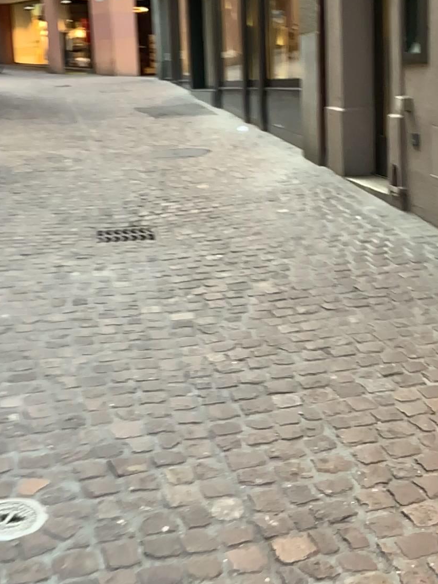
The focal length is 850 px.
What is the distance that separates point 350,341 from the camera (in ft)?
11.5

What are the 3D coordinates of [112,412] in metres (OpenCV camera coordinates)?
(-0.37, 0.41, 2.95)

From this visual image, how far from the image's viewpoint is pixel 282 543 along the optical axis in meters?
2.23

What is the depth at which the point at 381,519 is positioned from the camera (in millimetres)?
2305

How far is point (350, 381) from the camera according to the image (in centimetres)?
314

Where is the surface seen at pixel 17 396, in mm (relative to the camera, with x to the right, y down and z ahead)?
(-725, 377, 3065)

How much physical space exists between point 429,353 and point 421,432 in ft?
2.16

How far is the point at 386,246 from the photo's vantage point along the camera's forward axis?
4.83m

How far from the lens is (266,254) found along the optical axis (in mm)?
4730

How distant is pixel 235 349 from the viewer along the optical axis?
3475 millimetres

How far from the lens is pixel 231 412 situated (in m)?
2.94

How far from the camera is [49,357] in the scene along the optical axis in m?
3.42

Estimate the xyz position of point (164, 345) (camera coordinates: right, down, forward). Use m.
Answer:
(-0.23, 0.22, 3.53)
